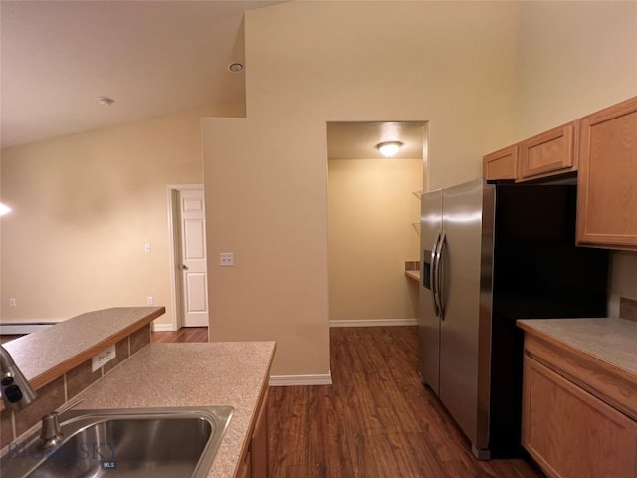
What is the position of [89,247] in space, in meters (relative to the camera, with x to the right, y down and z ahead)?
(-3.25, 0.12, 4.08)

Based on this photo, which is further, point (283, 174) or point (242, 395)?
point (283, 174)

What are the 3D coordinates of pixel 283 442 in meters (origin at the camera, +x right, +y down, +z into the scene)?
(-0.24, 1.39, 1.97)

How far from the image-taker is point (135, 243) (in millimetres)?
4062

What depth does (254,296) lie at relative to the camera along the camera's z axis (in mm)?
2586

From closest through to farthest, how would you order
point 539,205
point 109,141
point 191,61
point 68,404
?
1. point 68,404
2. point 539,205
3. point 191,61
4. point 109,141

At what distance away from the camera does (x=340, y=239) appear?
13.5 feet

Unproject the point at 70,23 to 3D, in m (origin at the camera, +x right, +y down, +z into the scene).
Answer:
(-1.89, -1.64, 2.19)

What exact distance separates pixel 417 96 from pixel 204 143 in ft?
6.28

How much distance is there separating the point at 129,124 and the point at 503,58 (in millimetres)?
4466

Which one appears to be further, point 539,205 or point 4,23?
point 4,23

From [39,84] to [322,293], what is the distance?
11.2 ft

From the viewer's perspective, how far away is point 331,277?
416cm

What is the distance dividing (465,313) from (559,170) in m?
1.07

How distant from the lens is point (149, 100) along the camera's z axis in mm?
3486

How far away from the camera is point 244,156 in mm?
2508

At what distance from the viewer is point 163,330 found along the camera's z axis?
4.12m

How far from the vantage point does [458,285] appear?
1953 millimetres

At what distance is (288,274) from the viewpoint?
2.59m

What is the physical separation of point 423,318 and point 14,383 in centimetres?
252

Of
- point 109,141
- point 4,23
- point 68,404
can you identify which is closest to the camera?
point 68,404

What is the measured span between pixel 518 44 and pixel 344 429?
3534 mm
